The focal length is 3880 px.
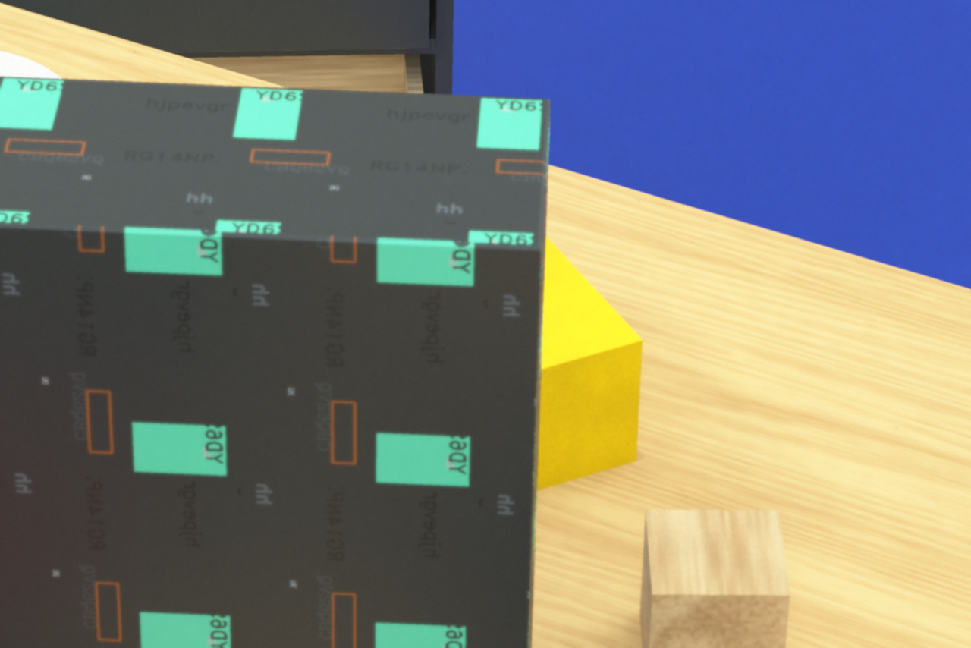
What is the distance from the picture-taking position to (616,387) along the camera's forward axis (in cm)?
101.6

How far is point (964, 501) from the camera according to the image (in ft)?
3.35

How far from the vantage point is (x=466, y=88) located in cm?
272.6

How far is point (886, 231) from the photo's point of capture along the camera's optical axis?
2588 millimetres

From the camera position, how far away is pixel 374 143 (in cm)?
80.8

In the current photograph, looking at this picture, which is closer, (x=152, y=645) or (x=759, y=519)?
(x=152, y=645)

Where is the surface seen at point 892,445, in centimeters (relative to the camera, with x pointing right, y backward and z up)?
(10.9, -104.2, -3.3)

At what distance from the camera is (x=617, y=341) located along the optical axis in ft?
3.32

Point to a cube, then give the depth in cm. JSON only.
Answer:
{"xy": [714, 580], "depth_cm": 94.0}

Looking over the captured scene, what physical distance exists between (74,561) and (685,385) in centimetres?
27.5

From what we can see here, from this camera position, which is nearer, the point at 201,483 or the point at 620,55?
the point at 201,483

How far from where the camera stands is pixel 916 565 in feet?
3.28

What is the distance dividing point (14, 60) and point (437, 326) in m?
0.24

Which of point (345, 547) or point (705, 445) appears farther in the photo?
point (705, 445)

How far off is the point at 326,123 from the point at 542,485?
9.03 inches

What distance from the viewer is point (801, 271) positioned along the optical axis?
110.9 cm

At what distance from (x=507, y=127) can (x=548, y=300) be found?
0.701ft

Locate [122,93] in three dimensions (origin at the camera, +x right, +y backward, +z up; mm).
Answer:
(-77, -823, 49)
